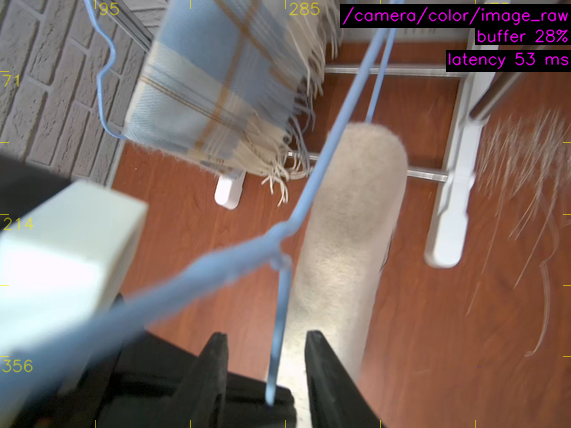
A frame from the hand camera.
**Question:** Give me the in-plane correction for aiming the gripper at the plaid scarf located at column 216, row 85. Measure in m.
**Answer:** Left 0.061 m and up 0.084 m.

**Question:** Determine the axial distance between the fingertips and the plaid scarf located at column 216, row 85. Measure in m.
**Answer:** 0.237 m.

